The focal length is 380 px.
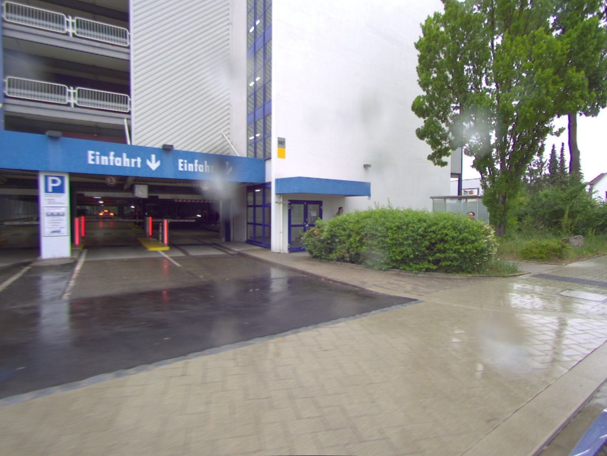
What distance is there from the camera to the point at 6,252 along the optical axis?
14.4 m

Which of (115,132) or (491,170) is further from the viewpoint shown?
(115,132)

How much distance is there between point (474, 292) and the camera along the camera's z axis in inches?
366

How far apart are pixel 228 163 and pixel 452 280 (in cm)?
979

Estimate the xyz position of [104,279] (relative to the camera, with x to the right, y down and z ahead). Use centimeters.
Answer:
(-456, 114, 878)

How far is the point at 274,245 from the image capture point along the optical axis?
50.2 ft

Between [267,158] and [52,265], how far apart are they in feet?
28.2

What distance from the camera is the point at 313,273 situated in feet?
31.9

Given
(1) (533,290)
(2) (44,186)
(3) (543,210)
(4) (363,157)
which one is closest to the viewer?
(1) (533,290)

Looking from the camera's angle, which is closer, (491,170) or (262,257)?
(262,257)

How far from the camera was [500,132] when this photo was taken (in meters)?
13.3

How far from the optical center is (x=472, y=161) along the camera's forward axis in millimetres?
15951

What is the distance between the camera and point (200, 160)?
14281 mm

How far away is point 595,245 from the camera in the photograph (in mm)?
16098

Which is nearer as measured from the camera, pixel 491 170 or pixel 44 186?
pixel 44 186

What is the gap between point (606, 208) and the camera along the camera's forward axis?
744 inches

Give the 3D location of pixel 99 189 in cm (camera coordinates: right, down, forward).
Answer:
(-964, -173, 1804)

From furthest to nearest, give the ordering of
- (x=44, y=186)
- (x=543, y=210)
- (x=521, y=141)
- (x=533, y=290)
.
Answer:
(x=543, y=210) > (x=521, y=141) > (x=44, y=186) > (x=533, y=290)

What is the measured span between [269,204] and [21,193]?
10786 millimetres

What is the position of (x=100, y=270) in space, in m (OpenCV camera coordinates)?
(-5.38, 1.08, 10.15)

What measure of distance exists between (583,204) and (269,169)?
16.6 m

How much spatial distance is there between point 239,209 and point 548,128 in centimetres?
1409

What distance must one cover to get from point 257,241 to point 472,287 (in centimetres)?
1317
